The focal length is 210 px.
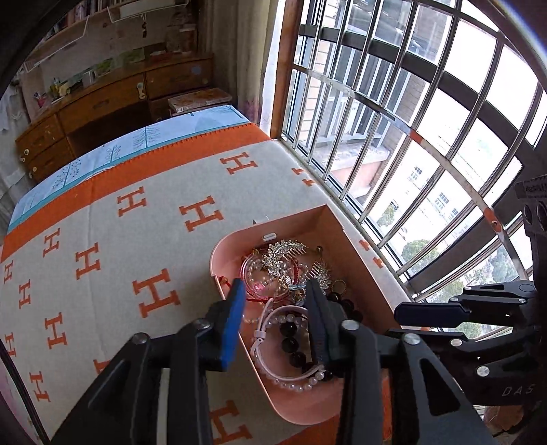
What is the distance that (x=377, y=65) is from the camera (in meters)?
0.398

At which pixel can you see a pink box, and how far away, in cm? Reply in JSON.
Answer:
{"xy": [297, 226], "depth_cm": 22.2}

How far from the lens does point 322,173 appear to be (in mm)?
848

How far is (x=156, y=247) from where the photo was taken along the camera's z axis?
0.218m

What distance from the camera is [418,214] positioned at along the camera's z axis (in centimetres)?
48.8

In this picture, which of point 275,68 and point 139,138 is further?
point 275,68

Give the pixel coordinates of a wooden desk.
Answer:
(103,103)

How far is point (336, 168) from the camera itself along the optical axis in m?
0.771

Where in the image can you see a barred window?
[393,137]

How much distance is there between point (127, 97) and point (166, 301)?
40.36 inches

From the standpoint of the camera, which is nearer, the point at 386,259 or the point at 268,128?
the point at 386,259

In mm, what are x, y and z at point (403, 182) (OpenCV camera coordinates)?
(377, -142, 510)

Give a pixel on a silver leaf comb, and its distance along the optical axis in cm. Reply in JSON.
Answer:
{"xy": [280, 253], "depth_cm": 20.8}

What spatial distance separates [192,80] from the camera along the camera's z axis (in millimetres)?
774

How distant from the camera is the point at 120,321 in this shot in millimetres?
163

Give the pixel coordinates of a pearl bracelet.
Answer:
(297, 383)

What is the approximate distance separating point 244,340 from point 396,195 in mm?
591

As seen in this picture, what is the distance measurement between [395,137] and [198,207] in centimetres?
57.0

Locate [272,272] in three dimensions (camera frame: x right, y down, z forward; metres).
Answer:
(0.000, 0.037, 0.193)

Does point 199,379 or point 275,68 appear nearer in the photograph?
point 199,379

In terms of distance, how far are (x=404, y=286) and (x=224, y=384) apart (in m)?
0.659

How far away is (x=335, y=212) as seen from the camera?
10.80 inches
